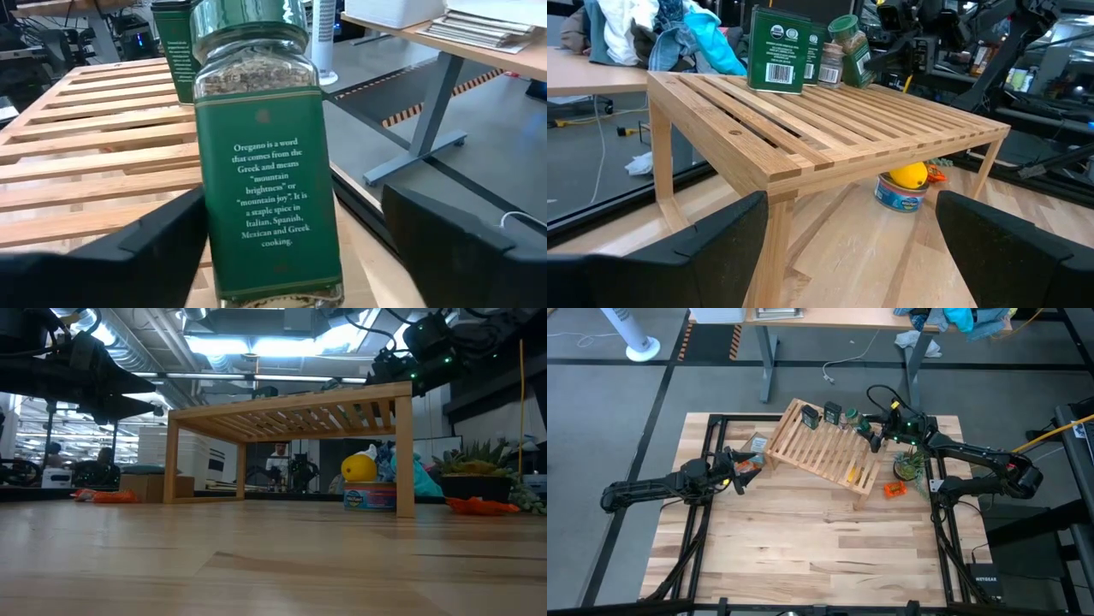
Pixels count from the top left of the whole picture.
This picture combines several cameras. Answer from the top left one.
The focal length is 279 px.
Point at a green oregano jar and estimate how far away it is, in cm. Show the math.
Location: (260, 154)
Edges: (202, 162), (326, 148)
Apparent size = √((326 − 202)² + (162 − 148)²) = 125 px
Physical size ≈ 4.0 cm
Distance = focal length × physical size ÷ apparent size = 279 × 4.0 ÷ 125 = 8.9 cm
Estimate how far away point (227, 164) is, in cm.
8.7
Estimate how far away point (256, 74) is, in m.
0.088
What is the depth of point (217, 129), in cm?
8.7
